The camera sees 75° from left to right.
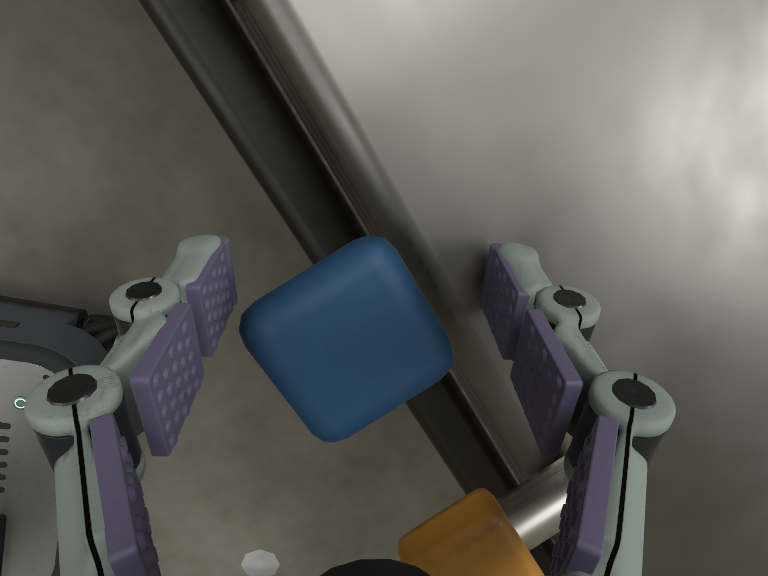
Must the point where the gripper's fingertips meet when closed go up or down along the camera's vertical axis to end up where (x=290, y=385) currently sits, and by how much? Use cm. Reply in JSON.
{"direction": "down", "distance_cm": 2.5}

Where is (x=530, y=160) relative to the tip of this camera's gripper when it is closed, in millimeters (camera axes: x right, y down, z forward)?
(50, -40, 9)

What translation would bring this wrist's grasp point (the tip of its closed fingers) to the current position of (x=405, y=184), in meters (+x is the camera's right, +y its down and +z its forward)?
(0.013, -0.032, 0.003)

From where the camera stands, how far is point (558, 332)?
110 mm

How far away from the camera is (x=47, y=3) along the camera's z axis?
0.808 metres

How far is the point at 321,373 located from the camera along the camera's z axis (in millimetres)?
135

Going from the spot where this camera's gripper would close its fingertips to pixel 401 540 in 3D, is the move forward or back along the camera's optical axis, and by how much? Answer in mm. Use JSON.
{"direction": "back", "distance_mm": 34}

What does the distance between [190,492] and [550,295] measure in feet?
3.841

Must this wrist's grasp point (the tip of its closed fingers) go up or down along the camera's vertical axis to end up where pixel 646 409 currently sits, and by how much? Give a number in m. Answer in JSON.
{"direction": "down", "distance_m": 0.020}

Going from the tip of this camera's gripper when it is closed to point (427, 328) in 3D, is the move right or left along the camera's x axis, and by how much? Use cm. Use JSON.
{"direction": "right", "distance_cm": 1.9}

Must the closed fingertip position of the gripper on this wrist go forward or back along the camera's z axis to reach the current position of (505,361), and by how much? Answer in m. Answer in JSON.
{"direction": "forward", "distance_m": 0.026}

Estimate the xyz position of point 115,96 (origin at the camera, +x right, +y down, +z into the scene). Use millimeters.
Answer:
(-467, -333, 862)

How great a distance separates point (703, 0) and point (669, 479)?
0.551 ft

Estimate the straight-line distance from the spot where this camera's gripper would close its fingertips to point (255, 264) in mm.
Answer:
884

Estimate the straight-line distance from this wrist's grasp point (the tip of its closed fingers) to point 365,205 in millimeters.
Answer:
30

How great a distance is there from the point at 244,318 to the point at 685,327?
0.496ft

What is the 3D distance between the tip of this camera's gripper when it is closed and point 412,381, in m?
0.029

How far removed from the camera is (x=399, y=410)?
1.140m

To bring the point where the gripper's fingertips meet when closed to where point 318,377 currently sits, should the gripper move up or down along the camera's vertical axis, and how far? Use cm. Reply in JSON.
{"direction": "down", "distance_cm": 2.3}

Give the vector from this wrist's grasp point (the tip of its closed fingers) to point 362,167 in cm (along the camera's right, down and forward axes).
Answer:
(0.0, -3.6, 0.2)
